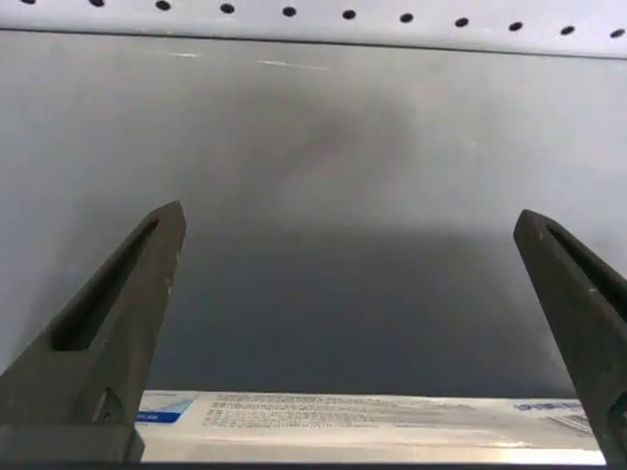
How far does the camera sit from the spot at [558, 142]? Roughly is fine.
7 inches
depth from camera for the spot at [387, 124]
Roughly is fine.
7 inches
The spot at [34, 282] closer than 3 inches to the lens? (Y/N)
N
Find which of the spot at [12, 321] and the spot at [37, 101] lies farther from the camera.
the spot at [37, 101]
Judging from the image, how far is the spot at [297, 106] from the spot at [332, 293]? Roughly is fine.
3 inches
